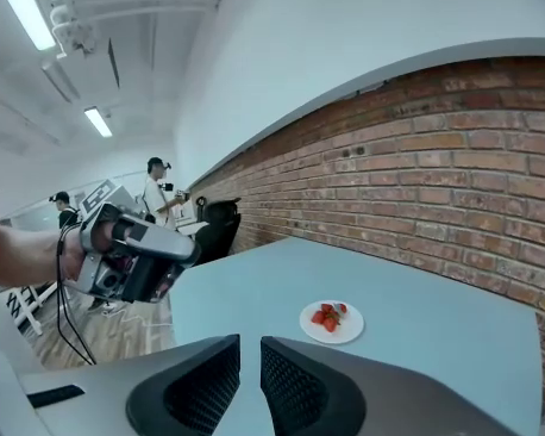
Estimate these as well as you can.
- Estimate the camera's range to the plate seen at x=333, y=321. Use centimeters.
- 36.0 centimeters
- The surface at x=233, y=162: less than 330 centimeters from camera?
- yes
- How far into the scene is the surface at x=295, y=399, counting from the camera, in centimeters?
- 6.0 centimeters
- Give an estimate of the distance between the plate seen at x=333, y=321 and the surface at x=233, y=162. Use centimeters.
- 166.9 centimeters
